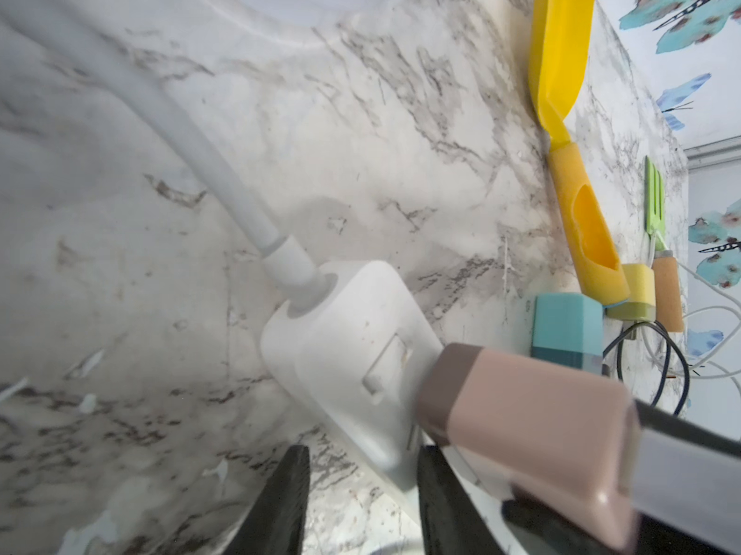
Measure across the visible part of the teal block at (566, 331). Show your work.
Physical size ≈ 4.0 cm
Opposite edges: (532, 328), (602, 335)
Size in the image = sqrt((602 - 532)^2 + (335 - 328)^2) = 70 px
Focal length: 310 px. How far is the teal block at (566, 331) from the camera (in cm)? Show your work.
Distance = focal length * physical size / size in the image = 310 * 4.0 / 70 = 17.7 cm
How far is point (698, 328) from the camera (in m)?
0.571
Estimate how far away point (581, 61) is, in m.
0.198
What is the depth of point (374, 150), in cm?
12.1
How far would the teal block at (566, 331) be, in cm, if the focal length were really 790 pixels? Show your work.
Distance = focal length * physical size / size in the image = 790 * 4.0 / 70 = 45.1 cm
